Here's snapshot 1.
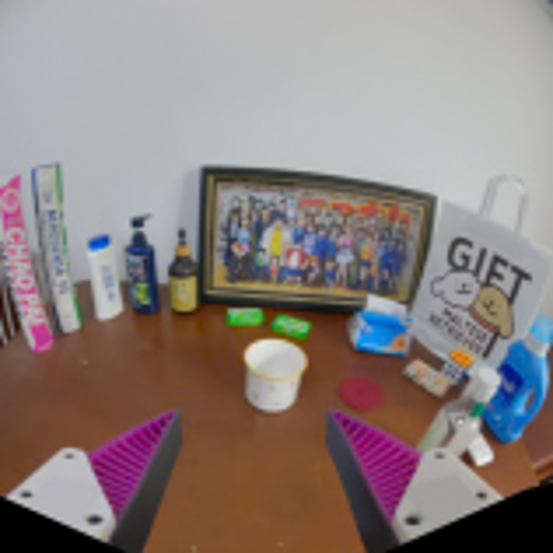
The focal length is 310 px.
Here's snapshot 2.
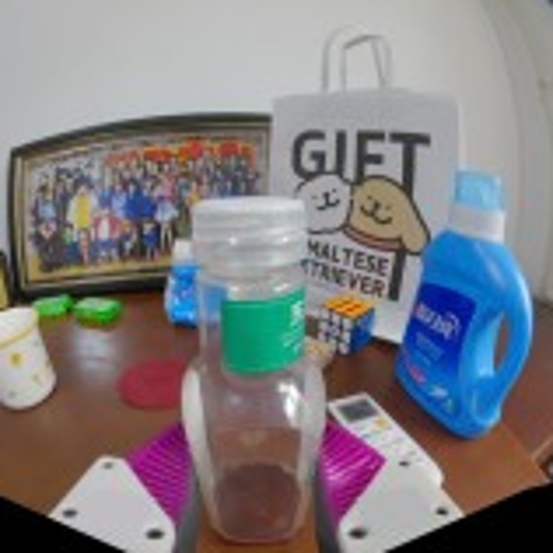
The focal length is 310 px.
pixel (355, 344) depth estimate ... 38.0 cm
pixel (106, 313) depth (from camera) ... 43.1 cm
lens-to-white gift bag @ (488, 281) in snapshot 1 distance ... 53.3 cm
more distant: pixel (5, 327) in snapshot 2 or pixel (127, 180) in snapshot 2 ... pixel (127, 180) in snapshot 2
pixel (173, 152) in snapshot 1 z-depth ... 70.6 cm
